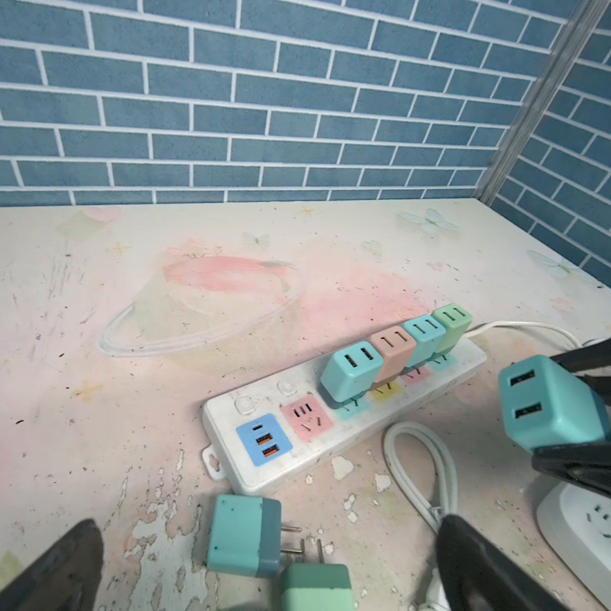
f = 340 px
Operator: is the robot's hand on the left or right of the pink socket in this shot?
Robot: left
Operator: Is the straight-line distance from the robot's fingertips to the power strip at most 48cm? True or false?
Robot: true
